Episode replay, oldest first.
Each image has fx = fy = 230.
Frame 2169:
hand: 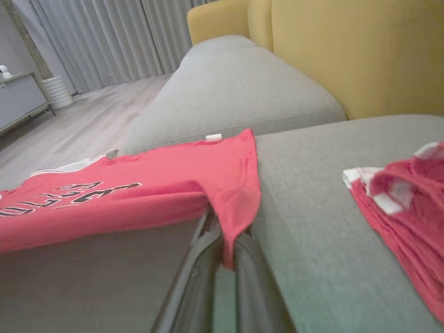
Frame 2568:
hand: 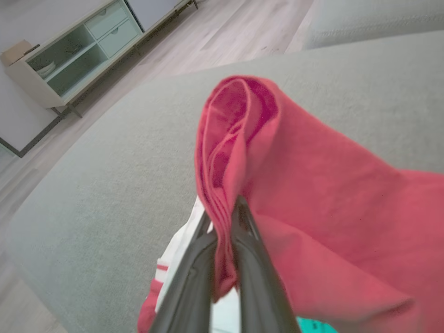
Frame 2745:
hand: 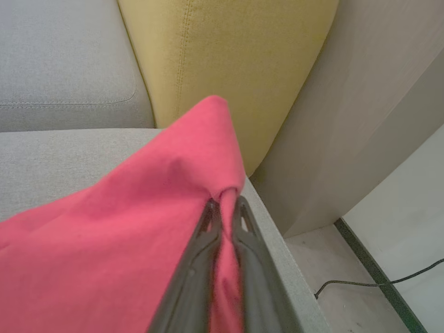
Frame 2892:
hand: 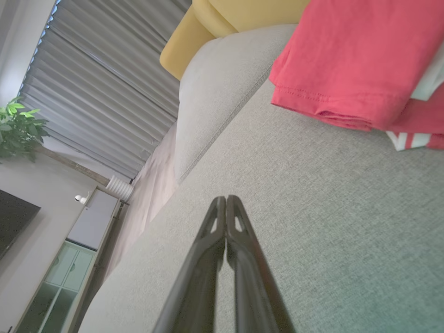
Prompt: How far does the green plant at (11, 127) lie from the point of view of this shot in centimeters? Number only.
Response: 267.8

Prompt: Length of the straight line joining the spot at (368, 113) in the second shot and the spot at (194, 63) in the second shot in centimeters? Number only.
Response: 165.4

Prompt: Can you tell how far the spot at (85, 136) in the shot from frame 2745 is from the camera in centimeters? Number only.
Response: 32.8

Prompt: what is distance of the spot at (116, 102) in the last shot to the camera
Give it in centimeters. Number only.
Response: 359.5

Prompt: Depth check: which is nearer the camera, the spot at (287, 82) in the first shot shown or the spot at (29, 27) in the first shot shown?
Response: spot at (287, 82) in the first shot shown

